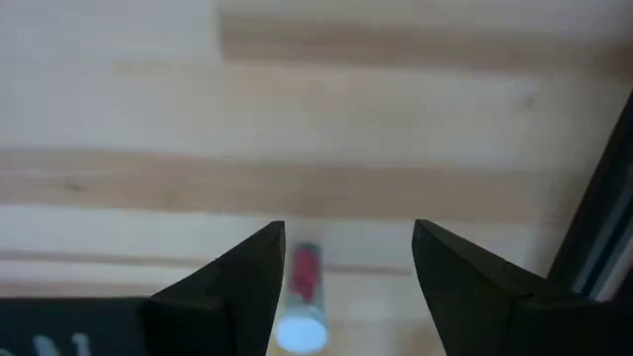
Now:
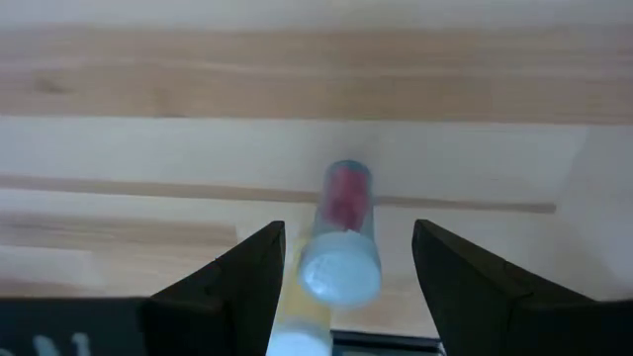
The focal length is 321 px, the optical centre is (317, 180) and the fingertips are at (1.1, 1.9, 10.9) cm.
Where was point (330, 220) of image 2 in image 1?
[293, 293]
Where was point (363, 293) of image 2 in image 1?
[316, 346]
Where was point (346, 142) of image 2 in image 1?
[305, 229]
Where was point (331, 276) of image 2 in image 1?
[294, 334]
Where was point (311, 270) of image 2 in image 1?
[281, 328]
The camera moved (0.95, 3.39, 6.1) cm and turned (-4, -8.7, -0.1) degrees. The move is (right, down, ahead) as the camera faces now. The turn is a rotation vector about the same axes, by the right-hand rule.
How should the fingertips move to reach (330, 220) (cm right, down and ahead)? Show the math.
Same point in image 1: (293, 293)
Lens distortion: small
Corrected for the turn = (293, 293) rotated by (4, 8.7, 0.1) degrees = (342, 268)
Disparity in y = 268 - 220 = 48 px
Pixels from centre = 268 - 180 = 88 px
Depth = (focal length * move down - pixels from centre * move ahead) / disparity = (321 * 3.39 - 88 * 6.1) / 48 = (1088.19 - 536.8) / 48 = 551.39 / 48 = 11.5 cm
Right of the camera = (x - centre x) * depth / focal length = (330 - 317) * 11.5 / 321 = 0.5 cm
Down from the camera = (y - centre y) * depth / focal length = (220 - 180) * 11.5 / 321 = 1.4 cm
Offset = (right, down, depth) - fingertips = (0.5, 1.4, 11.5) - (1.1, 1.9, 10.9) = (-0.6, -0.5, 0.6) cm
If I closed now, would that point be between the fingertips? maybe
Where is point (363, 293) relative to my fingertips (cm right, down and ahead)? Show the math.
Same point in image 1: (316, 346)
Lens distortion: small, but the shift is too small to rely on once the turn is undone
Estimated depth ≈ 9.8 cm
Right of the camera = (x - centre x) * depth / focal length = (363 - 317) * 9.8 / 321 = 1.4 cm
Down from the camera = (y - centre y) * depth / focal length = (293 - 180) * 9.8 / 321 = 3.4 cm
Offset = (right, down, depth) - fingertips = (1.4, 3.4, 9.8) - (1.1, 1.9, 10.9) = (0.3, 1.5, -1.1) cm
If I closed now, would that point be between the fingertips? maybe
